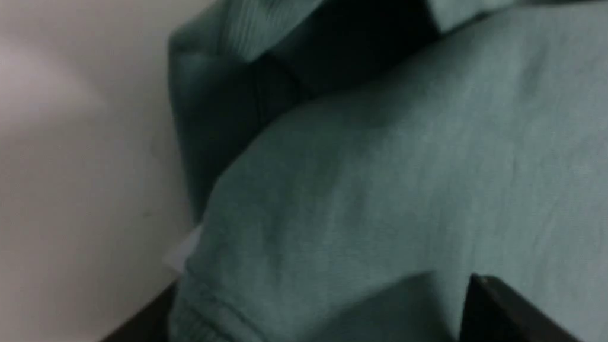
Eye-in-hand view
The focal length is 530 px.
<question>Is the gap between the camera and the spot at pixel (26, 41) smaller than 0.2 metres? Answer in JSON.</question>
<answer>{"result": true}</answer>
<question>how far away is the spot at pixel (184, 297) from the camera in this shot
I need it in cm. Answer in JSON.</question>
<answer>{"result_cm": 9.8}</answer>
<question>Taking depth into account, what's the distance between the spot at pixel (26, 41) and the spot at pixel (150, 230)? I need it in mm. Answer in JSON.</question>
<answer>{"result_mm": 44}</answer>
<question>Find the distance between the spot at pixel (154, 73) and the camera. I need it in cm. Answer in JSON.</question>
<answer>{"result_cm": 11.3}</answer>
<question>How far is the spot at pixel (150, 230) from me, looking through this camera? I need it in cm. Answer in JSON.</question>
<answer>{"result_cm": 11.7}</answer>
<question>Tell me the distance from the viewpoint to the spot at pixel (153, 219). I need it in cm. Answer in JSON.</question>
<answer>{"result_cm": 11.8}</answer>
